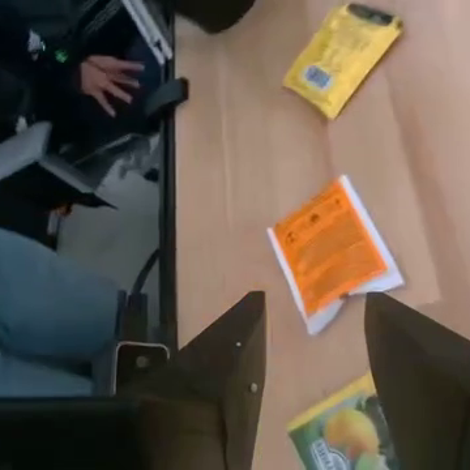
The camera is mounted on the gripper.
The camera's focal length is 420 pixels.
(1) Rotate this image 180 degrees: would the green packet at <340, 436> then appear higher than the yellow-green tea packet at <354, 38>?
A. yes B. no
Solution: A
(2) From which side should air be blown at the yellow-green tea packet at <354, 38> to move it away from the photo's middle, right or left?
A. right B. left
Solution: B
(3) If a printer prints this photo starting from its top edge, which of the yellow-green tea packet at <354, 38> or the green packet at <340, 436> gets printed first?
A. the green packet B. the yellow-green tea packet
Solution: B
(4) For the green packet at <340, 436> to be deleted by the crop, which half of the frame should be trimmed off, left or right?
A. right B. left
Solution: A
